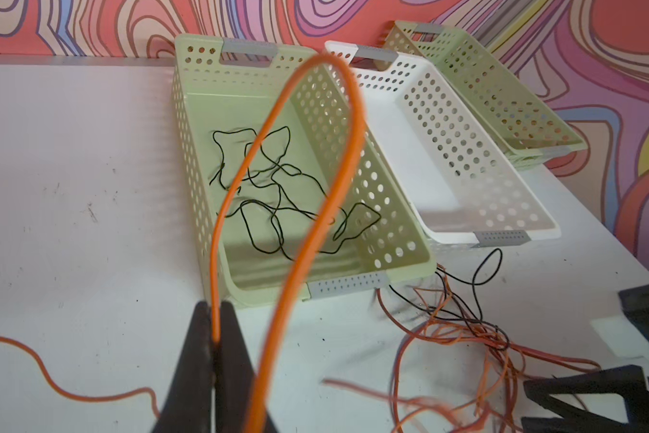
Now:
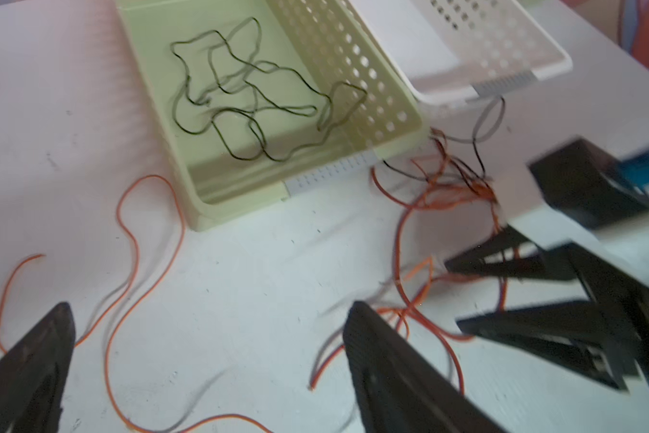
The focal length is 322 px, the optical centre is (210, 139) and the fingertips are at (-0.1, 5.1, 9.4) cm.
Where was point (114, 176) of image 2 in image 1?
[144, 239]
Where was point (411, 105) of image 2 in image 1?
[420, 237]
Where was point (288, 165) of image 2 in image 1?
[302, 267]
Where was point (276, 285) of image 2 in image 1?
[278, 387]
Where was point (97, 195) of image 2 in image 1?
[126, 253]
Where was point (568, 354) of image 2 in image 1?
out of view
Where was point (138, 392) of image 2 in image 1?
out of view
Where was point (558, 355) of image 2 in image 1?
out of view
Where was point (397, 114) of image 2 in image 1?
[407, 243]
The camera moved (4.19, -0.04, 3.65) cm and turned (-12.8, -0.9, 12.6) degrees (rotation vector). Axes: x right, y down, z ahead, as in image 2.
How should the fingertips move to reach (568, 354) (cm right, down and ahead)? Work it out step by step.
In image 1: out of view, so can't triangulate
Depth ≈ 20.7 cm
Right of the camera ≈ 23.1 cm
Down from the camera ≈ 13.0 cm
From the fingertips = (right, down, depth) − fingertips = (23.1, 13.0, 20.7) − (-0.1, 5.1, 9.4) = (23.2, 7.9, 11.3) cm
Between the fingers? no
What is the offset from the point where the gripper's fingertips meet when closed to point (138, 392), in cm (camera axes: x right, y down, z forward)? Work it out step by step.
In image 1: out of view, so can't triangulate
Depth ≈ 22.8 cm
Right of the camera ≈ -5.1 cm
Down from the camera ≈ 16.7 cm
From the fingertips = (right, down, depth) − fingertips = (-5.1, 16.7, 22.8) − (-0.1, 5.1, 9.4) = (-5.0, 11.6, 13.4) cm
Between the fingers? no
